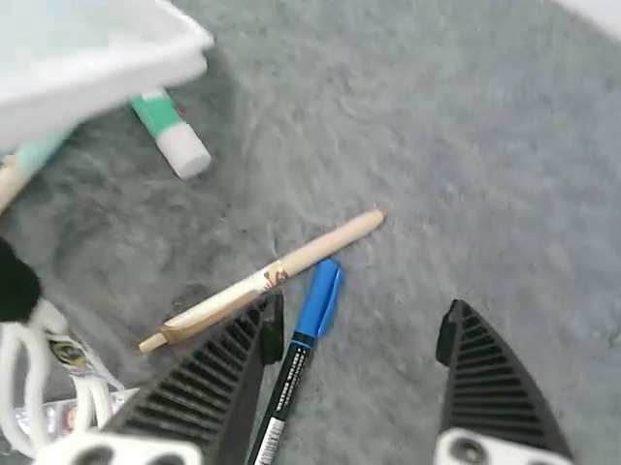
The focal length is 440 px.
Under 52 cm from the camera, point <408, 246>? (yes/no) Yes
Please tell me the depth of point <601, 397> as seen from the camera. The camera is 24.1 cm from point <601, 397>.
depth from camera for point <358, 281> Depth: 23.9 cm.
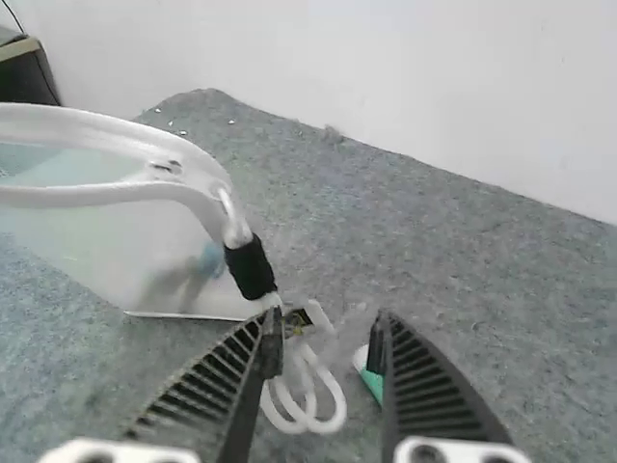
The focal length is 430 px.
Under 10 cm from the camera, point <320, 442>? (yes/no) No
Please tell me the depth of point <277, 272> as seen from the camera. The camera is 36.7 cm from point <277, 272>.
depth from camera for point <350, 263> Depth: 36.7 cm.
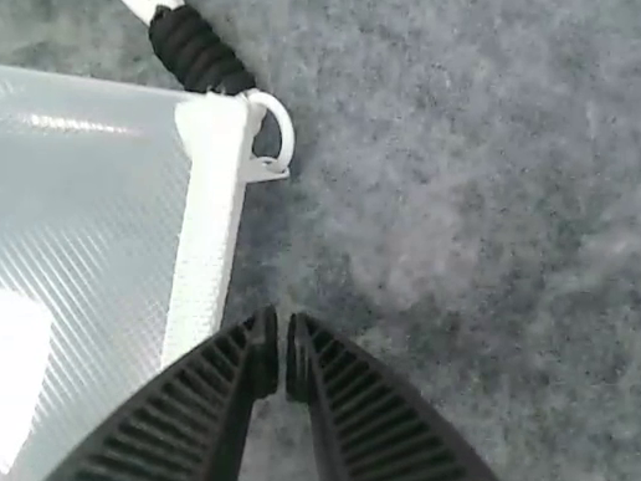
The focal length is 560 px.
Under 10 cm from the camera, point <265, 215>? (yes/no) No
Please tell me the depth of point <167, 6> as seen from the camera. The camera is 17.0 cm from point <167, 6>.
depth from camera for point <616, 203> Depth: 17.3 cm.
